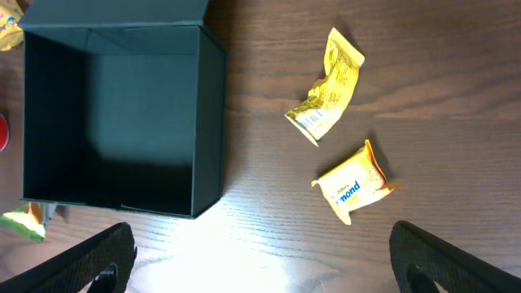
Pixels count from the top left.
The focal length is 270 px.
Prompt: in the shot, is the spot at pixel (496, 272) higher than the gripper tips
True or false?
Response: False.

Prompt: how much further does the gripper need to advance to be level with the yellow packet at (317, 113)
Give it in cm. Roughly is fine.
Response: 18 cm.

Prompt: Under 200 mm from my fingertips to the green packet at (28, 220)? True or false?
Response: False.

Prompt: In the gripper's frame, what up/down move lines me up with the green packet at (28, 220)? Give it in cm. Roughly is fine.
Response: Down by 15 cm.

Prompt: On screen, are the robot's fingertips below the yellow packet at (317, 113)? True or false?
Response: True.

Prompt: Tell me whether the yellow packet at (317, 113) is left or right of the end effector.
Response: Right.

